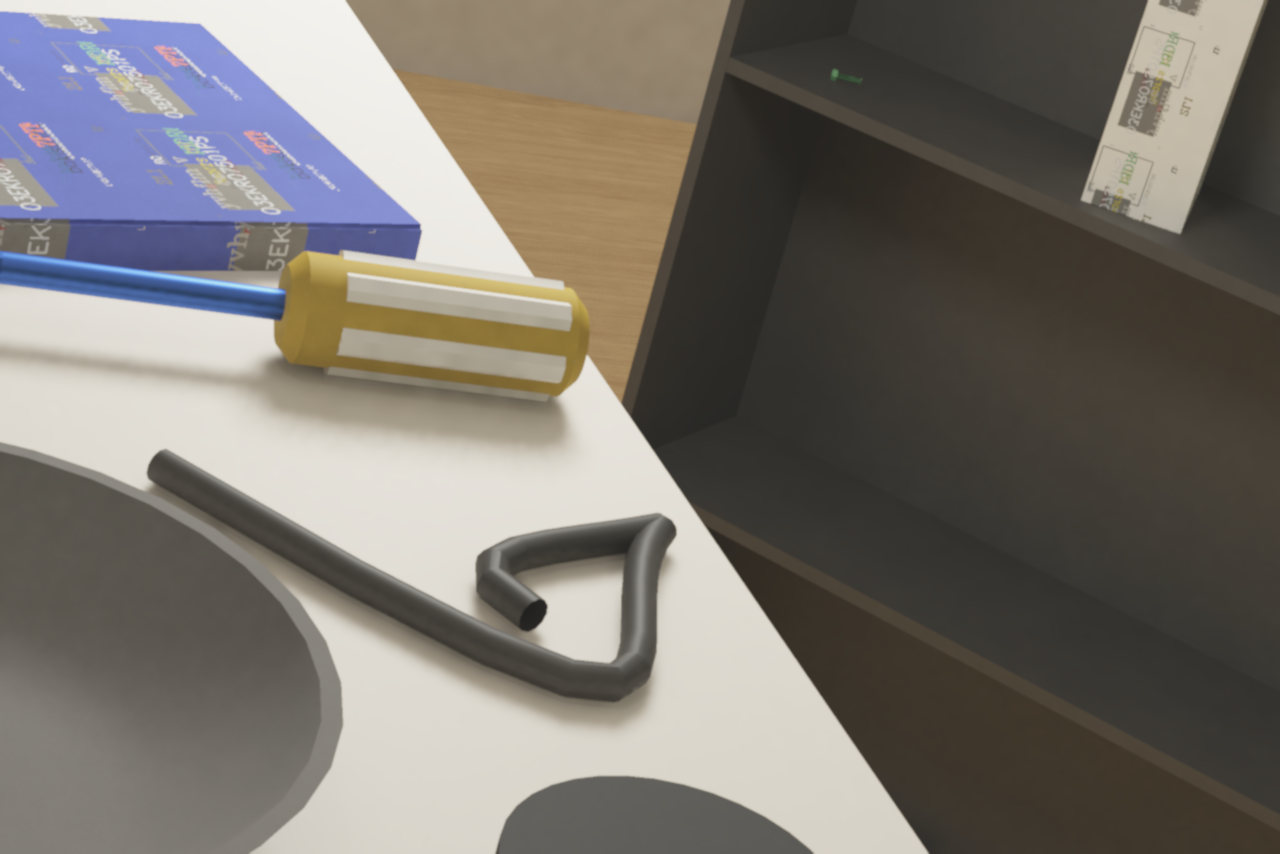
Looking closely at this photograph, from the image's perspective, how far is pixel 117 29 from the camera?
2.042ft

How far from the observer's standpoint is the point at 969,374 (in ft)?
5.798

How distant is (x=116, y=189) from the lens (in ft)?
1.743

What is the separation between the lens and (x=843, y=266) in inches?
70.97

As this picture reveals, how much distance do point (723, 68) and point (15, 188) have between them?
1.151 meters

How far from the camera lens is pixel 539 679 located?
41.2cm

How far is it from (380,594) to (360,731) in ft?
0.116

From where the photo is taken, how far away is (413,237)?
0.556 meters

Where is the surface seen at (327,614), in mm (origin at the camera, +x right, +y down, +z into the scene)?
(-50, 30, 420)

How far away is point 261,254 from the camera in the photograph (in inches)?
21.17

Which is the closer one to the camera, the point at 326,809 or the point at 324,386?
the point at 326,809

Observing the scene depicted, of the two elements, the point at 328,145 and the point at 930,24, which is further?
the point at 930,24

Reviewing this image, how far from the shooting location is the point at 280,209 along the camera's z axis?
54.4cm

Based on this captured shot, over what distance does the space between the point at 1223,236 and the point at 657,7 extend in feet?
6.379

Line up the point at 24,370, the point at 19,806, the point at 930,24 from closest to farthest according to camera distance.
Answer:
the point at 19,806, the point at 24,370, the point at 930,24

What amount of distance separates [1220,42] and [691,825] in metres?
1.332

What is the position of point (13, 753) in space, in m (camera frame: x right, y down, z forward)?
(-0.085, 0.044, 0.356)

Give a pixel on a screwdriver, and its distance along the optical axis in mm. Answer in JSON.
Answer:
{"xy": [372, 317], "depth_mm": 492}
